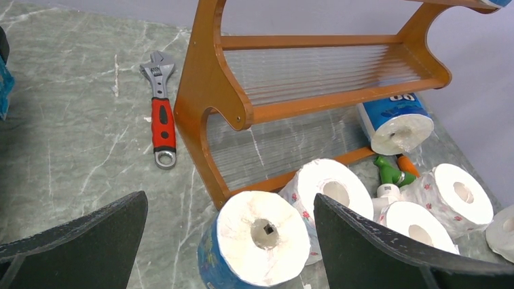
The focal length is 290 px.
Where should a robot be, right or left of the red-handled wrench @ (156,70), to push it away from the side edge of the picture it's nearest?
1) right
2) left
2
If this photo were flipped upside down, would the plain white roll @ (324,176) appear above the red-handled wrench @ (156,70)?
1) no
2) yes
2
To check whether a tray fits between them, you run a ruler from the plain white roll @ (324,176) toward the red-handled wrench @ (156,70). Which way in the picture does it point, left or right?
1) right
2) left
2
